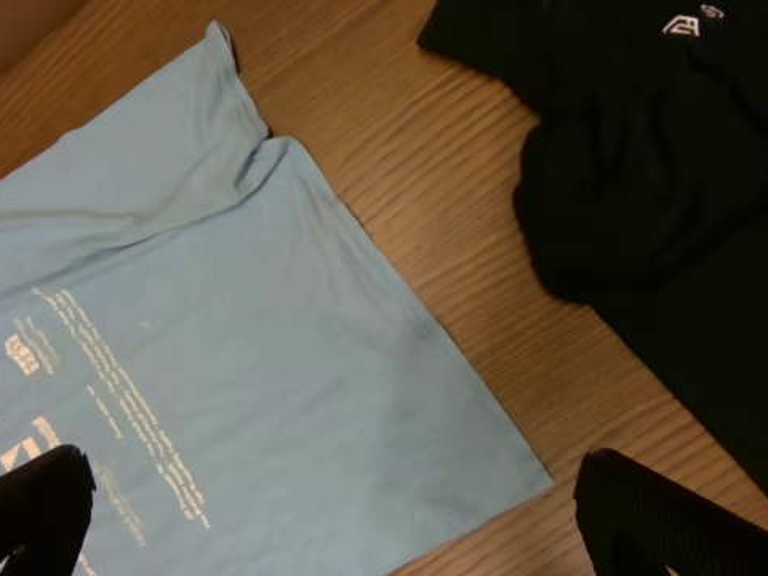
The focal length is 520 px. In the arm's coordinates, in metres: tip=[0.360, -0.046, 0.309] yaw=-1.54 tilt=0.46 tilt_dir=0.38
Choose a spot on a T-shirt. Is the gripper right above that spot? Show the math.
T-shirt: at (154, 311)
Spot straight below the gripper: (402, 330)
Offset right in the image ≈ -0.213 m
Offset up in the image ≈ 0.012 m
Image right, in the arm's axes = (cos(yaw), sin(yaw)) = (cos(-1.54), sin(-1.54)) = (0.031, -1.000)
Image up, in the arm's axes = (-sin(yaw), cos(yaw)) = (1.000, 0.031)
Move = offset right · image right + offset up · image up = -0.213 · (0.031, -1.000) + 0.012 · (1.000, 0.031) = (0.005, 0.213) m
Target = tip + move = (0.360, -0.046) + (0.005, 0.213) = (0.365, 0.167) m
Length of the move = √(0.005² + 0.213²) = 0.213 m
Lined up (within 0.02 m)? 0.213 ≥ 0.02, so no
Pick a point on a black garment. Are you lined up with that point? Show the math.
Black garment: at (684, 210)
Spot straight below the gripper: (402, 330)
Offset right in the image ≈ 0.185 m
Offset up in the image ≈ 0.085 m
Image right, in the arm's axes = (cos(yaw), sin(yaw)) = (cos(-1.54), sin(-1.54)) = (0.031, -1.000)
Image up, in the arm's axes = (-sin(yaw), cos(yaw)) = (1.000, 0.031)
Move = offset right · image right + offset up · image up = 0.185 · (0.031, -1.000) + 0.085 · (1.000, 0.031) = (0.091, -0.182) m
Target = tip + move = (0.360, -0.046) + (0.091, -0.182) = (0.451, -0.228) m
Length of the move = √(0.091² + (-0.182)²) = 0.203 m
Lined up (within 0.02 m)? 0.203 ≥ 0.02, so no
